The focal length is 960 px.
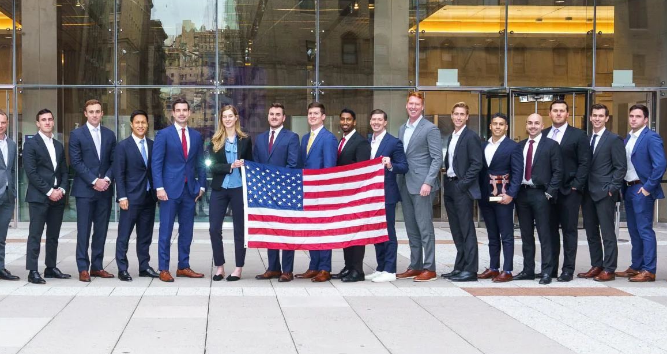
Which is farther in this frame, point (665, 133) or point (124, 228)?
point (665, 133)

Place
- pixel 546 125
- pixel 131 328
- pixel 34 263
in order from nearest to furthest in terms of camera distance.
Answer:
pixel 131 328
pixel 34 263
pixel 546 125

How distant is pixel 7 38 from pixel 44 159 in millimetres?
9499

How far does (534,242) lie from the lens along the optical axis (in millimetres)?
11824

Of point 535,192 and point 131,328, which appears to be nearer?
point 131,328

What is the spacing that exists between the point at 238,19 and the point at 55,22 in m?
3.84

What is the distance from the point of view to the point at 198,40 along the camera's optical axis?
20150mm

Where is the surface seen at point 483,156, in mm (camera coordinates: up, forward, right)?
(243, 11977, 1820)

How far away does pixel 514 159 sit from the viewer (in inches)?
467

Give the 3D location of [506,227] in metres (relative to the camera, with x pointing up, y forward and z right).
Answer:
(-0.62, 12.10, 2.12)

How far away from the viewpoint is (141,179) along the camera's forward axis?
11412 millimetres

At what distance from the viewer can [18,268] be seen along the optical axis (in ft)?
41.5

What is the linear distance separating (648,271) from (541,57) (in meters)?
9.69

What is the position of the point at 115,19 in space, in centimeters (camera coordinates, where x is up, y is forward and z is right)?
(331, 1993, -458)

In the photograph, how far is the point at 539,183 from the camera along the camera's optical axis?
1174cm

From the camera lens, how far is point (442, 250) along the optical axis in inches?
627

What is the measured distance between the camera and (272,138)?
1176 centimetres

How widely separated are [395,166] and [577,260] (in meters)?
4.35

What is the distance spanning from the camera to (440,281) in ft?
38.9

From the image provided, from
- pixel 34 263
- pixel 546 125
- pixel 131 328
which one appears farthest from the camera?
pixel 546 125

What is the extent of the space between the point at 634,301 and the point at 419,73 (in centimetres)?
1095

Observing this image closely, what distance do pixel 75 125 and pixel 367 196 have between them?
10.4 meters

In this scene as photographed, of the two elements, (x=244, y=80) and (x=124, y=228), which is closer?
(x=124, y=228)
